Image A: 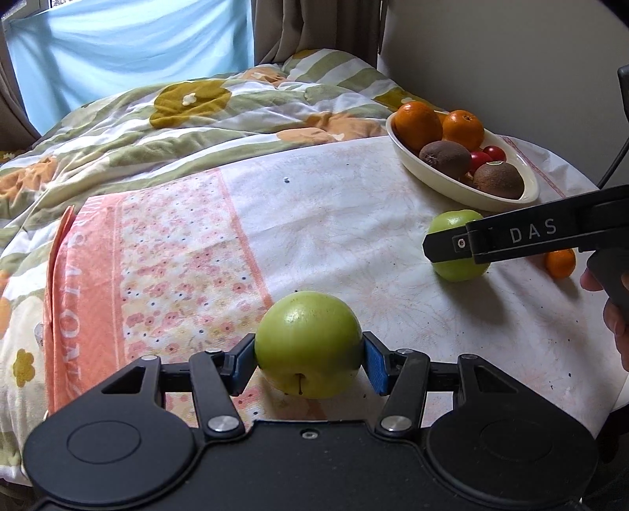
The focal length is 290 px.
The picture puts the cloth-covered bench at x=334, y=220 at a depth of 24 cm.
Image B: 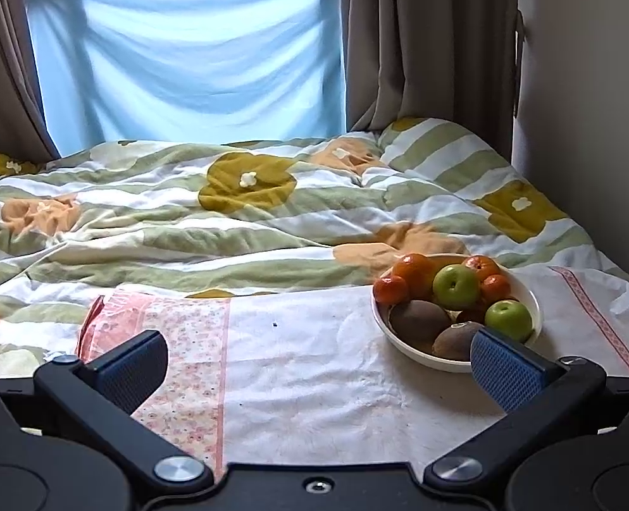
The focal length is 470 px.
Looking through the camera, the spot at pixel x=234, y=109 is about 167 cm away.
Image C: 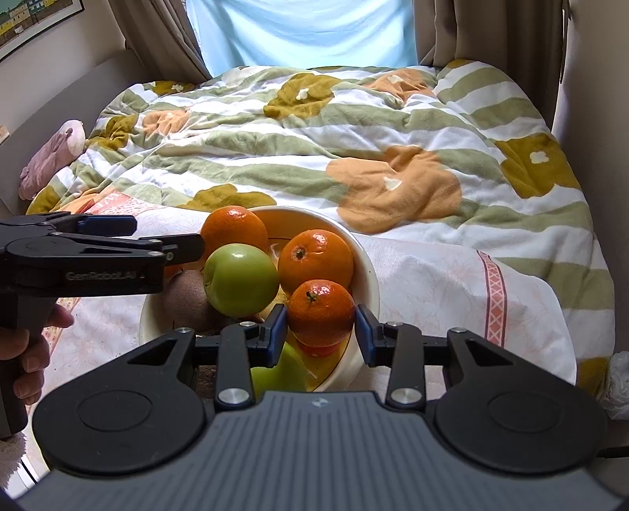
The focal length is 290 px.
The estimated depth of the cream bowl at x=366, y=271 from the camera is 21 cm.
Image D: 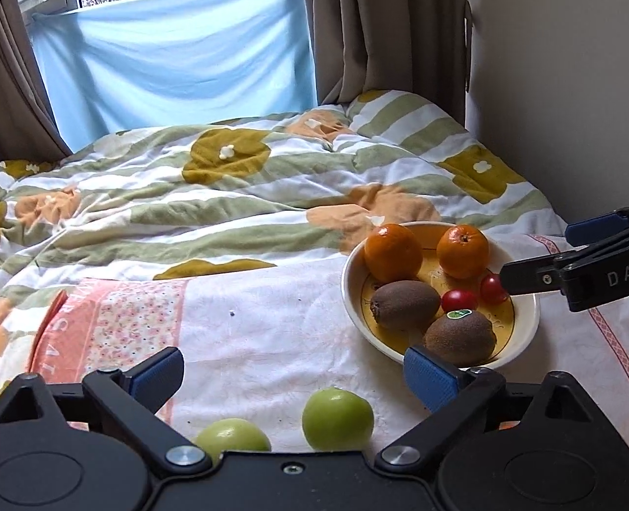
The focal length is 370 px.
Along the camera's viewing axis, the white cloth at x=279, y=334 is 35 cm out.
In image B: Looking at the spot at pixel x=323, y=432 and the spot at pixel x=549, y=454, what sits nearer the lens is the spot at pixel x=549, y=454.
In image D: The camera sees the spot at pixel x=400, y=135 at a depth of 107 cm.
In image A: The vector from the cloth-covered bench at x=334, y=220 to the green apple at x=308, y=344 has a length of 15 cm.
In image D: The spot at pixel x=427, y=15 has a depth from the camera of 112 cm.
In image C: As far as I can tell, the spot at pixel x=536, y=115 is 60 cm from the camera.
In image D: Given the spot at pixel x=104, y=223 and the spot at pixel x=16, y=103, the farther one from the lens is the spot at pixel x=16, y=103.
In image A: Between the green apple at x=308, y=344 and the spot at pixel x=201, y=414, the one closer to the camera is the spot at pixel x=201, y=414.
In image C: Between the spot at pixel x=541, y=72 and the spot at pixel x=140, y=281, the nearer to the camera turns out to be the spot at pixel x=140, y=281.
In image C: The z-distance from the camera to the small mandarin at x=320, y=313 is 13 cm.
